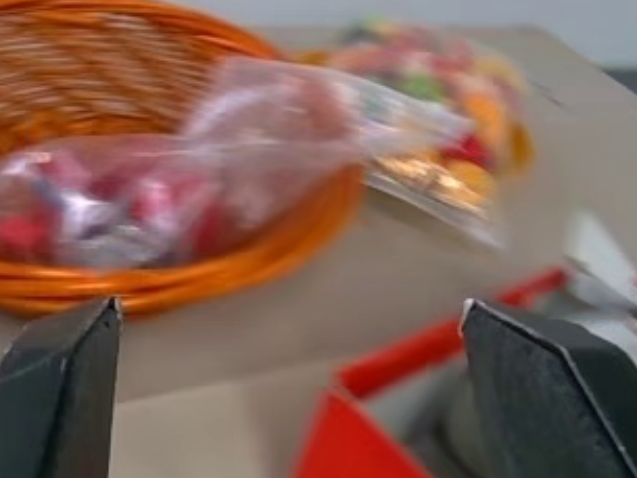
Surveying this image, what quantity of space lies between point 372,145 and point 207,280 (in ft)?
0.33

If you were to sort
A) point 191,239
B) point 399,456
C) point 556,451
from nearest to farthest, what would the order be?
point 556,451, point 399,456, point 191,239

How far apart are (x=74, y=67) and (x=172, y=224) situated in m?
0.16

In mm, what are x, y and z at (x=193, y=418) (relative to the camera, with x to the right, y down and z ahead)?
(-49, 70, 317)

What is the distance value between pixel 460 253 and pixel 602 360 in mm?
381

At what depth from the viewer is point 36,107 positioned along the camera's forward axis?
43.9 centimetres

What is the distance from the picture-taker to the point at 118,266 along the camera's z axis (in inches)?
12.67

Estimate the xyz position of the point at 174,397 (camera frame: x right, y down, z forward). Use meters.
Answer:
(-0.058, 0.063, 0.323)

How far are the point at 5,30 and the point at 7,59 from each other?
0.59 inches

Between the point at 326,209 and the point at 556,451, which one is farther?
the point at 326,209

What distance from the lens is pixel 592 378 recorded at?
0.08 m

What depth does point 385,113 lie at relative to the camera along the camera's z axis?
375 millimetres

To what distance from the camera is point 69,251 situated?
0.32 meters

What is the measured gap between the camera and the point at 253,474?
30.1 cm

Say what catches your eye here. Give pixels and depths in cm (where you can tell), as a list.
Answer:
- orange basket (59, 140)
- plastic bag (184, 172): 35.2 cm

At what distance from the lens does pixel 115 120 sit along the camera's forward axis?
463 millimetres

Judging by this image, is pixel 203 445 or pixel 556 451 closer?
pixel 556 451

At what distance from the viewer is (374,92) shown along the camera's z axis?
1.257 ft
